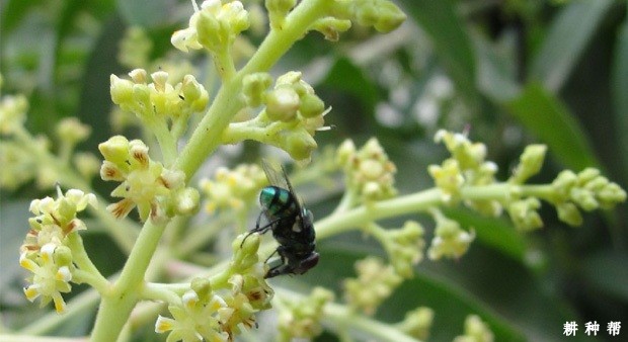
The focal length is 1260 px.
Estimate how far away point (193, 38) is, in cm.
9.4
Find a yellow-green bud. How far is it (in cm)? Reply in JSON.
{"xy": [529, 163], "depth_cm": 11.8}
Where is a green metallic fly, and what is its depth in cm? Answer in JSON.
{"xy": [286, 225], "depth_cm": 10.8}
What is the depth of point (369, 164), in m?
0.122
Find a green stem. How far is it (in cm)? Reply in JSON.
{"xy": [86, 263], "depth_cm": 9.7}
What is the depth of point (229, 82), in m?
0.092
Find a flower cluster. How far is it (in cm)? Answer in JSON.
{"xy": [53, 245], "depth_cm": 9.4}
